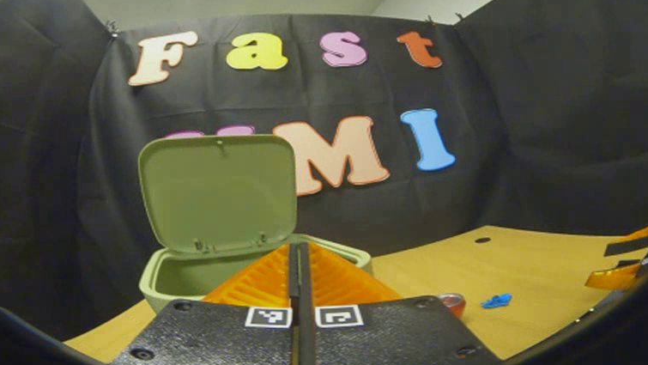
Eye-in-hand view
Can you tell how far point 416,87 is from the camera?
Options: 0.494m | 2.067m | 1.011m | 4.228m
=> 1.011m
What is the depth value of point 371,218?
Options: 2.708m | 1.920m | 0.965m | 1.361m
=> 0.965m
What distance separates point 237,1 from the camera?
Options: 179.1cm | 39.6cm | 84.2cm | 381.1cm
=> 179.1cm
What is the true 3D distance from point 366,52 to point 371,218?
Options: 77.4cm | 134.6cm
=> 77.4cm
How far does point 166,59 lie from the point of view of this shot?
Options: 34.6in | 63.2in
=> 34.6in
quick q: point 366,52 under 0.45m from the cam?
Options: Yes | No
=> No
